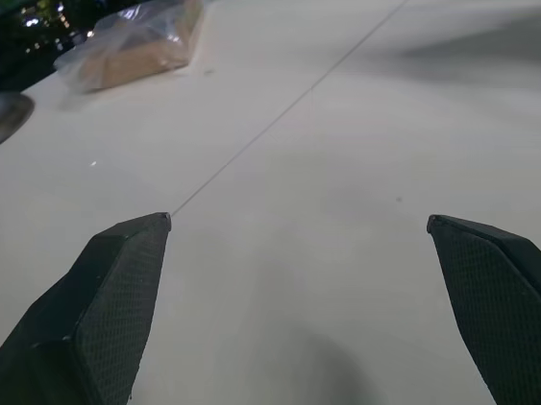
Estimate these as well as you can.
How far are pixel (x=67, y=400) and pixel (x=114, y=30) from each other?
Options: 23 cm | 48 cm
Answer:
48 cm
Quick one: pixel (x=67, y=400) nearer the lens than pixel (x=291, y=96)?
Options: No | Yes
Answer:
Yes
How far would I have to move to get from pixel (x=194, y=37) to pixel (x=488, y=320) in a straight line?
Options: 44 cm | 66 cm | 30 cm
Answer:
44 cm
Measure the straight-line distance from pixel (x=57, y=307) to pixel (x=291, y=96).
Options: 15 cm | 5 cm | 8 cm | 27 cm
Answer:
27 cm
